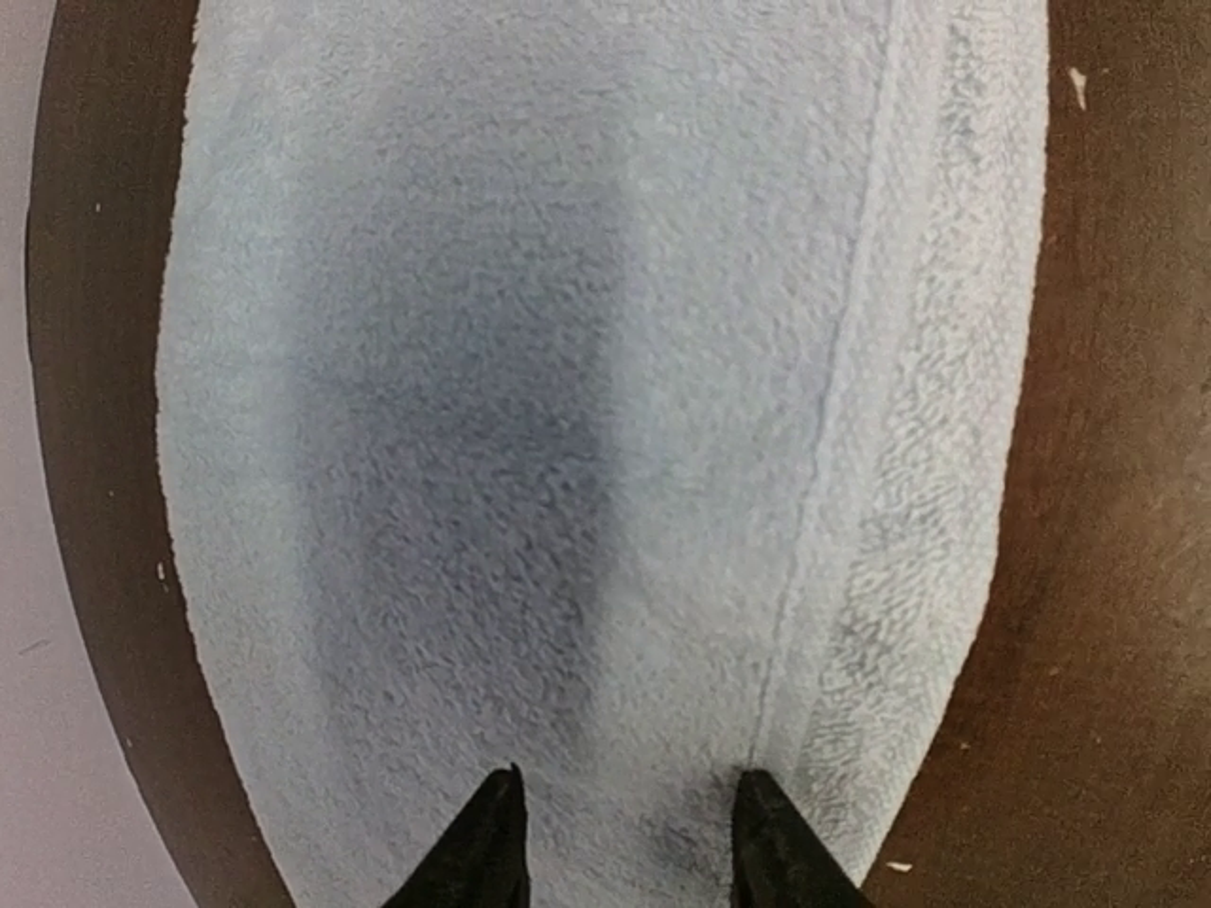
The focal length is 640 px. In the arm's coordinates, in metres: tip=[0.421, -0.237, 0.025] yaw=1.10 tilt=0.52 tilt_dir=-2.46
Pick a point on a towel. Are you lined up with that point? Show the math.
Towel: at (595, 326)
Where the gripper would land: (652, 772)
Error right in the image ≈ -0.009 m
Error up in the image ≈ 0.073 m
Image right, in the arm's axes = (cos(yaw), sin(yaw)) = (cos(1.10), sin(1.10)) = (0.454, 0.891)
Image up, in the arm's axes = (-sin(yaw), cos(yaw)) = (-0.891, 0.454)
Move = error right × image right + error up × image up = -0.009 × (0.454, 0.891) + 0.073 × (-0.891, 0.454) = (-0.069, 0.025) m
New position = tip + move = (0.421, -0.237) + (-0.069, 0.025) = (0.352, -0.212) m
Length of the move = √((-0.069)² + 0.025²) = 0.073 m
Lined up (within 0.02 m)? 0.073 ≥ 0.02, so no
